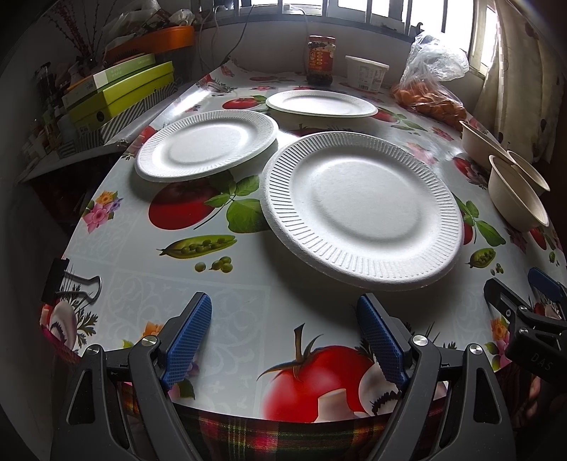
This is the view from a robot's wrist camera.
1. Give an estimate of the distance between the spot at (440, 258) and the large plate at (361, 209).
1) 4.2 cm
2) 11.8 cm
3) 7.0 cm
3
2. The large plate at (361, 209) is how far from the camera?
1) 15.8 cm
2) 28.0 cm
1
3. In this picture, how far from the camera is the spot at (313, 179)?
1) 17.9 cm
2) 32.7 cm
1
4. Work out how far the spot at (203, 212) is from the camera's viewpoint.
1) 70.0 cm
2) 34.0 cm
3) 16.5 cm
3
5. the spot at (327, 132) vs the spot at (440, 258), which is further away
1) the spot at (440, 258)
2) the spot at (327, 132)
2
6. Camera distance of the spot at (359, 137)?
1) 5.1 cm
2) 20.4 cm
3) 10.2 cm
2
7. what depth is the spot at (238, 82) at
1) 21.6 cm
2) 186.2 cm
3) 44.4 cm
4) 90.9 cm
3
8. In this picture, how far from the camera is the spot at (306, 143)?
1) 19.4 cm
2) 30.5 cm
1
